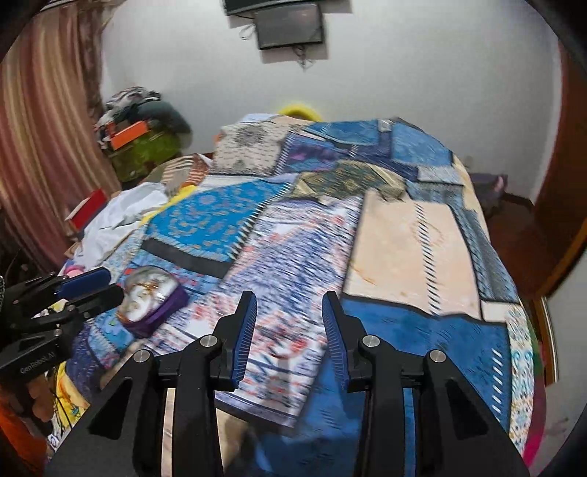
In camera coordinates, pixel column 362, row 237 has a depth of 27.1 centimeters.
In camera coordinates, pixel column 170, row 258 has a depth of 33.0 centimeters.
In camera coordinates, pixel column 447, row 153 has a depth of 53.0 centimeters.
